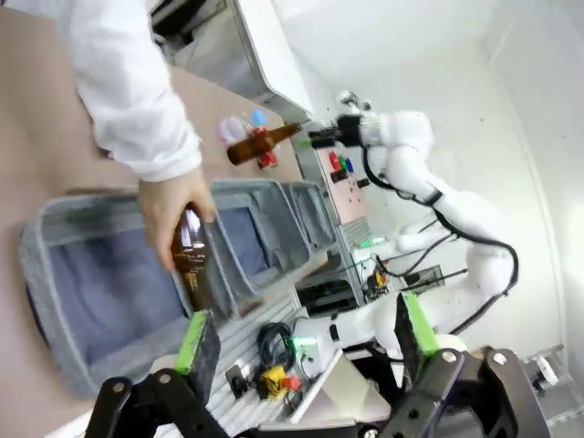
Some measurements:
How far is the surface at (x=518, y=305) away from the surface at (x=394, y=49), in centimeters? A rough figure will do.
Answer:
306cm.
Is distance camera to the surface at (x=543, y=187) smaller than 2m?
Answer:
No.
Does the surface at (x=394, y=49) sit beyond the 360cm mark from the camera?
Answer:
No.
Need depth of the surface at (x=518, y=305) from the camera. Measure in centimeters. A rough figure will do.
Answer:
306cm.
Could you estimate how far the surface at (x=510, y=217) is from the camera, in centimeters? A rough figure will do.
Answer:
303cm.
